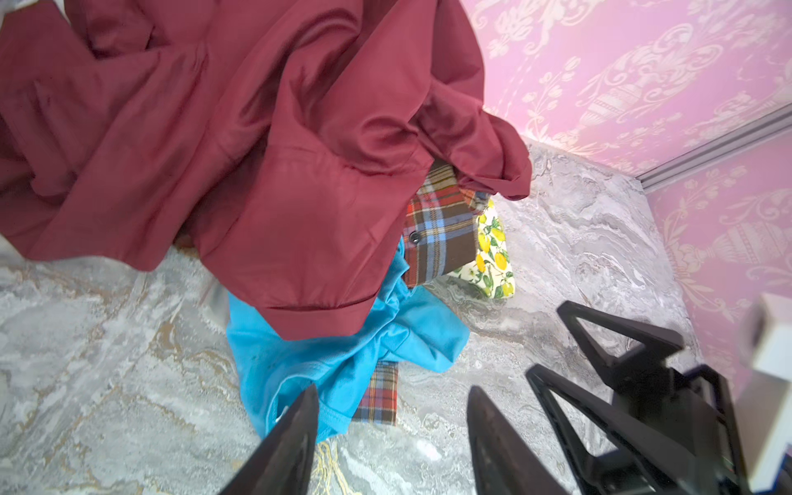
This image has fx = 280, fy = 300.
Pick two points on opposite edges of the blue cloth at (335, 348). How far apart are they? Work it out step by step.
True size ~ 24.5 cm
Edge pixels: (240, 378), (452, 312)
Size in pixels = sqrt((452 - 240)**2 + (378 - 312)**2) = 222 px
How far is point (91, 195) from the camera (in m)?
0.224
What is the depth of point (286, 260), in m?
0.215
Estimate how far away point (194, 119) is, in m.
0.235
